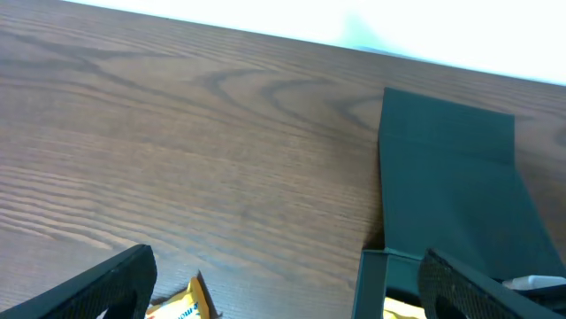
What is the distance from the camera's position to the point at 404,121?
42.2 cm

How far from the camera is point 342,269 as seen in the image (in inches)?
14.34

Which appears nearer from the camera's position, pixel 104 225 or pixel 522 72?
pixel 104 225

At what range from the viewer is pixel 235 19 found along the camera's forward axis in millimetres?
446

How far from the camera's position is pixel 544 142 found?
1.387ft

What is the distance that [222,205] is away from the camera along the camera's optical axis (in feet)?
1.246

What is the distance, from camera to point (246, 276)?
35.8cm

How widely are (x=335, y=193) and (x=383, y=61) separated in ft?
0.737

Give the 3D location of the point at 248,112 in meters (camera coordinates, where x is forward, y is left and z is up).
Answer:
(0.416, 0.053, 0.067)

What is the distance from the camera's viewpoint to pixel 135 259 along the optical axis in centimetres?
8.5

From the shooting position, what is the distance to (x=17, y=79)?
416 millimetres

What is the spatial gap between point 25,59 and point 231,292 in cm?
45.5

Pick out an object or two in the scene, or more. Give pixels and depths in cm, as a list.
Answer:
- lid (447, 168): 38.5 cm

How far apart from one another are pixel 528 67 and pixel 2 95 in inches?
30.60

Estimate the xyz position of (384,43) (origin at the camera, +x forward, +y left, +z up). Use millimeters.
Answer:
(442, -153, 179)

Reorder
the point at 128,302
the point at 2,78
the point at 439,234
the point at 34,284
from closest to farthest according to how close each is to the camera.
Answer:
the point at 128,302, the point at 439,234, the point at 34,284, the point at 2,78

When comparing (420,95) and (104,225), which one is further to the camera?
(420,95)

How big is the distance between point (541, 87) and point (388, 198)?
1.123 ft
